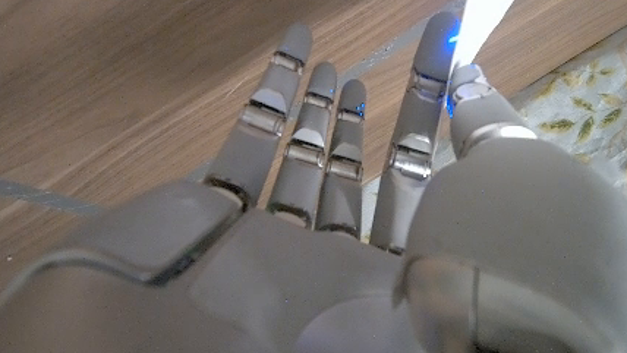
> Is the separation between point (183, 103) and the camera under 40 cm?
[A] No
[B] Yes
B
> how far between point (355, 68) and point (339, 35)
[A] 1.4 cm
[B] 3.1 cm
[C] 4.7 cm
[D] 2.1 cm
C
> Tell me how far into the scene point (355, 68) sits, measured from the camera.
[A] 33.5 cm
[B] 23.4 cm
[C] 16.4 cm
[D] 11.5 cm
A
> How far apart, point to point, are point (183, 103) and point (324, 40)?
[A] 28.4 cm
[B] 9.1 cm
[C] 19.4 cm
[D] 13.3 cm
D
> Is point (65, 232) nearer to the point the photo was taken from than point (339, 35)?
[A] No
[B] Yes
A
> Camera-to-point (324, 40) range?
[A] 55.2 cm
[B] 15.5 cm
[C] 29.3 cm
C
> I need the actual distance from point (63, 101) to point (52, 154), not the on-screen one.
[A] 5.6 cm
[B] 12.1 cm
A
